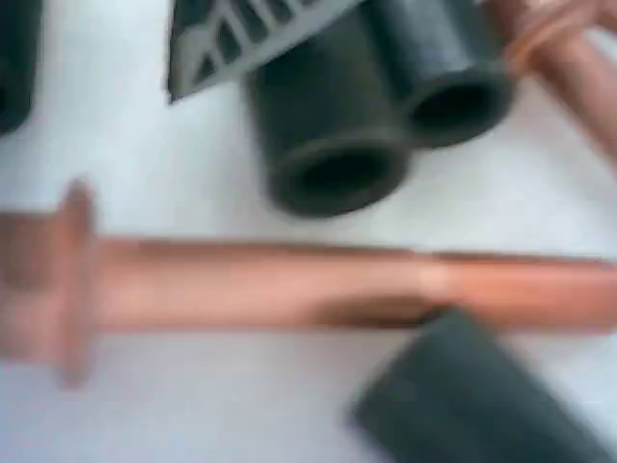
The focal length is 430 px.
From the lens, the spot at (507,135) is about 0.125 m away.
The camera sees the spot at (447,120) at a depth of 0.122 m.
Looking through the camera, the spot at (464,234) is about 0.139 m away.
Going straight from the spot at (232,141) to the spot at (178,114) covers 0.016 m.
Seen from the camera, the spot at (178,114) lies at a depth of 0.123 m.
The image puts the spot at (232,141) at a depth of 0.127 m.
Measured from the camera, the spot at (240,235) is 0.139 m away.
